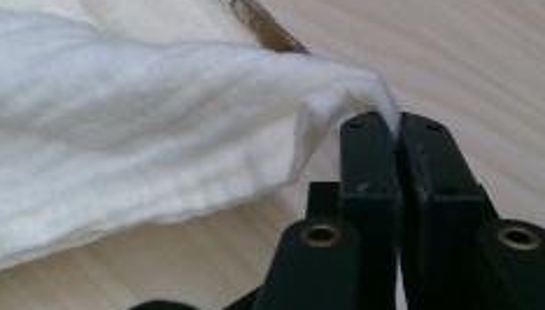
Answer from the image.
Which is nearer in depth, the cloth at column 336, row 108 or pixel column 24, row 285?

the cloth at column 336, row 108

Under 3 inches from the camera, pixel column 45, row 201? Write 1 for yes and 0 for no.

0

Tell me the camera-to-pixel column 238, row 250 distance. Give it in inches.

6.8 inches

